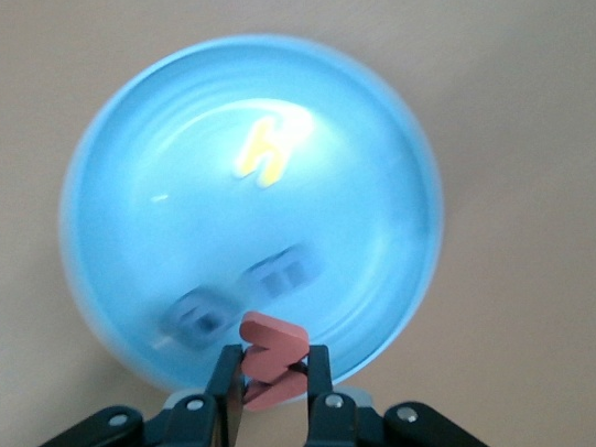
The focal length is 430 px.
In this photo, of the red zigzag letter near (x=275, y=345) and the yellow letter near (x=270, y=148), the more distant one is the yellow letter.
Between the yellow letter near (x=270, y=148) and the blue plate near (x=159, y=188), the distance is 6.6 cm.
Looking through the camera, the blue plate near (x=159, y=188) is about 23.8 cm away.
The range from the camera to point (x=269, y=124) is 24.0 cm.
From the lens, point (x=347, y=57) is about 24.4 cm away.
Point (x=115, y=336) sits 22.8 cm from the camera.
The straight-line distance between the red zigzag letter near (x=275, y=345) and point (x=125, y=148) is 14.3 cm.
